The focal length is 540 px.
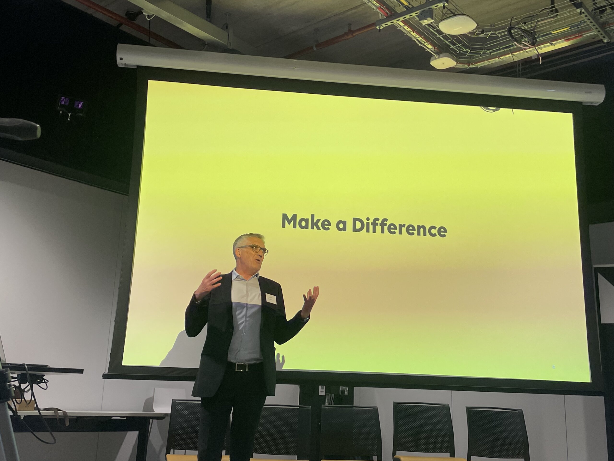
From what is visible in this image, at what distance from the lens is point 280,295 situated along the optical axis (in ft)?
9.55

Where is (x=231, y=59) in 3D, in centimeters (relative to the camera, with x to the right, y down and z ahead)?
(-46, -104, 327)

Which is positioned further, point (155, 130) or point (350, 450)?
point (350, 450)

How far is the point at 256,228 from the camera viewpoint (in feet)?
10.1

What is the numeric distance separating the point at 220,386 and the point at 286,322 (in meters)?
0.49

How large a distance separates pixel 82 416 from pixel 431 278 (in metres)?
2.66

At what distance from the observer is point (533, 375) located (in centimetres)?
306

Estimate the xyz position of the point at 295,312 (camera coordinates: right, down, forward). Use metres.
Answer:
(-0.06, 0.46, 2.98)

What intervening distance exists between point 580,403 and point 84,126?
184 inches

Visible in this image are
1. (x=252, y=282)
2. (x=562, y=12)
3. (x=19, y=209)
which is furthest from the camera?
(x=19, y=209)

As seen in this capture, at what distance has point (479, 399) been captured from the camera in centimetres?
491

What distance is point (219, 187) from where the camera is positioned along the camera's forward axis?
3127 millimetres

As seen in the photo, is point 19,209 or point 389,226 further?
point 19,209

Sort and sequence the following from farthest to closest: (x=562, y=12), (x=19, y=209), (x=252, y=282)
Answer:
(x=19, y=209)
(x=562, y=12)
(x=252, y=282)

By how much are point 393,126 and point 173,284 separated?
1650 millimetres

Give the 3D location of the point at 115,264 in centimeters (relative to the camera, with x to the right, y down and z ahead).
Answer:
(-173, 31, 485)

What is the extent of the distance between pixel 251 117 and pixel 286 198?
0.56 m

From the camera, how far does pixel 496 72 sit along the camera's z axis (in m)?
4.94

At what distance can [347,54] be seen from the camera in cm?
488

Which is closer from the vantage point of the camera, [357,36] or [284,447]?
[284,447]

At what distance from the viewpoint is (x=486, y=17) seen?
171 inches

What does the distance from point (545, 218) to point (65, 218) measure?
372cm

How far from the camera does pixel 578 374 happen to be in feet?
10.2
